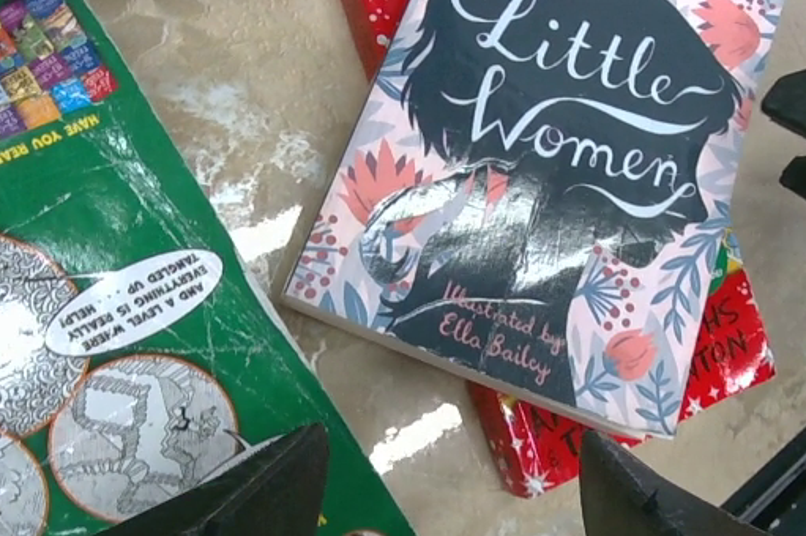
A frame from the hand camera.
Q: How far should I advance the hand so its fingertips are level with the green book, in m?
A: The approach depth from the fingertips to the green book is about 0.024 m.
Q: Looking at the image, how far left or right of the fingertips is the green book, in m?
A: I need to move sideways to line up with the green book, and the move is 0.085 m left.
